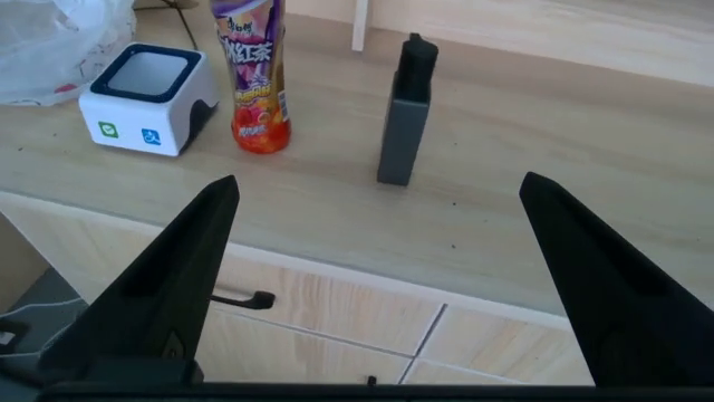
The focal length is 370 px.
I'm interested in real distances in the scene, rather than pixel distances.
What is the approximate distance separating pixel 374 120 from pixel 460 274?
220 millimetres

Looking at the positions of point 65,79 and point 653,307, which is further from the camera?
point 65,79

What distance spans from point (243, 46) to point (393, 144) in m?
0.15

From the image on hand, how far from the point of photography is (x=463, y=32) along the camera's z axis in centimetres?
57.0

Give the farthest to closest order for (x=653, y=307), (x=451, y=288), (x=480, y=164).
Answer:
1. (x=480, y=164)
2. (x=451, y=288)
3. (x=653, y=307)

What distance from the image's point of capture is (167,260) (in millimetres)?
86

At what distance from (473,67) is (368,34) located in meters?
0.18

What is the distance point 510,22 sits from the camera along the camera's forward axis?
1.784 feet

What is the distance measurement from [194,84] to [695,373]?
1.411ft

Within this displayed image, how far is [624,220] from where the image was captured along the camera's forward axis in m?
0.37

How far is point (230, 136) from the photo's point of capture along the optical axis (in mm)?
417

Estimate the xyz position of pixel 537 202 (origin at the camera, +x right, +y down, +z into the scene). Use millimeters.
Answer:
(59, 1, 118)

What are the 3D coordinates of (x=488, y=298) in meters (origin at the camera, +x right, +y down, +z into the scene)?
(0.112, 0.083, 0.308)

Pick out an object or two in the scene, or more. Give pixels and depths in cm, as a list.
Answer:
- dark grey pump bottle (404, 115): 32.2 cm
- iced-tea bottle (254, 73): 33.1 cm
- white scanner box (147, 98): 35.8 cm

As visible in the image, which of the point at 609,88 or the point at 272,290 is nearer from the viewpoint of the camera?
the point at 272,290

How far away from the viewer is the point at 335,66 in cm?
52.2

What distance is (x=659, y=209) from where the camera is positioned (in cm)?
38.5

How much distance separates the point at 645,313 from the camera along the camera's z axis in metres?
0.07
